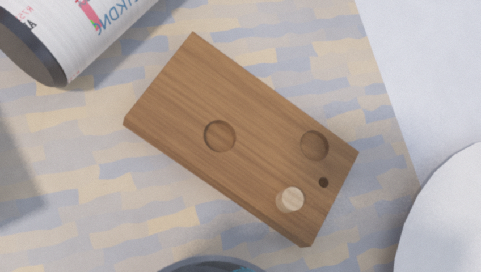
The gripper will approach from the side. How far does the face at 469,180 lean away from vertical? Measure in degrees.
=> 82°
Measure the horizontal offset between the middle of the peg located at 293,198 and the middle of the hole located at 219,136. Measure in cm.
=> 5 cm
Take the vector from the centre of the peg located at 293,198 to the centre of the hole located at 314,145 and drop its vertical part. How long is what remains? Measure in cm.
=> 4 cm
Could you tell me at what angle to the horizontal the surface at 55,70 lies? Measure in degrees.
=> 73°
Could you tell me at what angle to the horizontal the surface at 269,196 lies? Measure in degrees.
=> 0°
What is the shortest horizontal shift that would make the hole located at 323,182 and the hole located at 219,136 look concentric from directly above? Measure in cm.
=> 7 cm
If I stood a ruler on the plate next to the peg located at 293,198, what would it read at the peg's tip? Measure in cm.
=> 1 cm
